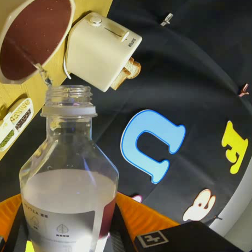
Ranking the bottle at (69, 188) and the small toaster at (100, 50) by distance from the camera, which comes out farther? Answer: the small toaster
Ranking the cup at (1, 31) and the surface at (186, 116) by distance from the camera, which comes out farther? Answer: the surface at (186, 116)
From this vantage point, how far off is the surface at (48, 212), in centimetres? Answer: about 8.2 cm
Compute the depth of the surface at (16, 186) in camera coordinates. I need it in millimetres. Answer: about 535 mm
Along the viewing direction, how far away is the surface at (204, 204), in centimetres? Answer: about 88.2 cm
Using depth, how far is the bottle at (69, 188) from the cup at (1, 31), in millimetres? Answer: about 92 mm
